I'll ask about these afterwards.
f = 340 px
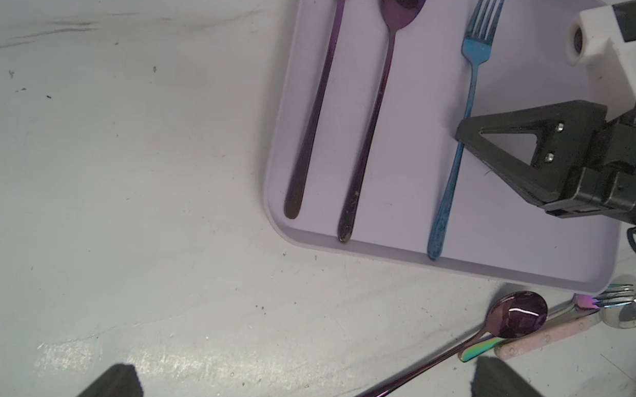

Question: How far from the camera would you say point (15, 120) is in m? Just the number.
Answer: 0.168

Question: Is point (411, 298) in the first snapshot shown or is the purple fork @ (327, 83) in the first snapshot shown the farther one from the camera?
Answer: point (411, 298) in the first snapshot shown

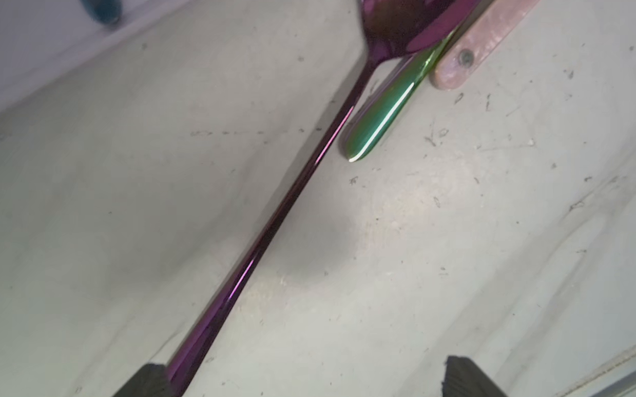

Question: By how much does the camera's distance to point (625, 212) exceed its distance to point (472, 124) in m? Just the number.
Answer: 0.028

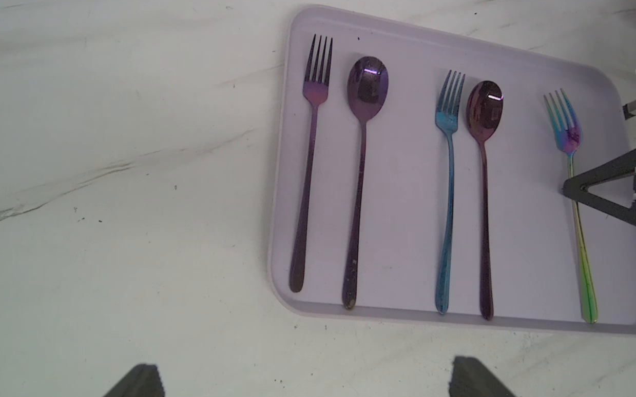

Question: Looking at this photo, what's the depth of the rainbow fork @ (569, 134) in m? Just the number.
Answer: 0.392

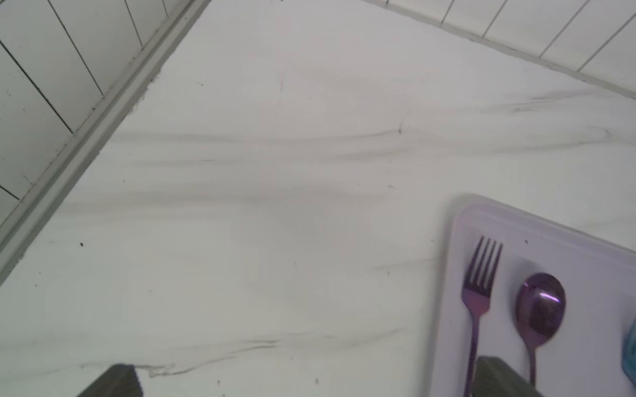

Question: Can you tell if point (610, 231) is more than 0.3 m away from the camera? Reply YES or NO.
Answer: YES

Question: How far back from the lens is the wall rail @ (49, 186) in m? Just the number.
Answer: 0.292

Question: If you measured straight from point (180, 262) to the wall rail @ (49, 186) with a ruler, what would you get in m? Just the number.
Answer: 0.148

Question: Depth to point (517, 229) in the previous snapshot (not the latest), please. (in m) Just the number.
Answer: 0.352

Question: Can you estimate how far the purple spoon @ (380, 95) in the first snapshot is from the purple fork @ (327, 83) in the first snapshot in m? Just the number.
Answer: 0.045

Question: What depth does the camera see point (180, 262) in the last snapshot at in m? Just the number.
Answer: 0.276

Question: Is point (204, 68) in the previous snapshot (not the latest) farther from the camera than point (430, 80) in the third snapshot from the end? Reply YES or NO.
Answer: YES

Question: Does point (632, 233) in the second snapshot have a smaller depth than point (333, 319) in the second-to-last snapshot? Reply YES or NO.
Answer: YES

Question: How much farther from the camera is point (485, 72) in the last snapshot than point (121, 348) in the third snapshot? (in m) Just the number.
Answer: 0.201

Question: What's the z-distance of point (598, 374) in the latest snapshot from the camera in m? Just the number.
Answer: 0.307

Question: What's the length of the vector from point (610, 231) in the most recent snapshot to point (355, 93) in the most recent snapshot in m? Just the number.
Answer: 0.276

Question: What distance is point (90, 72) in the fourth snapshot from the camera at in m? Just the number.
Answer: 0.356

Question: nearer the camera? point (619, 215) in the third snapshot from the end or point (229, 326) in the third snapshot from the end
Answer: point (229, 326) in the third snapshot from the end

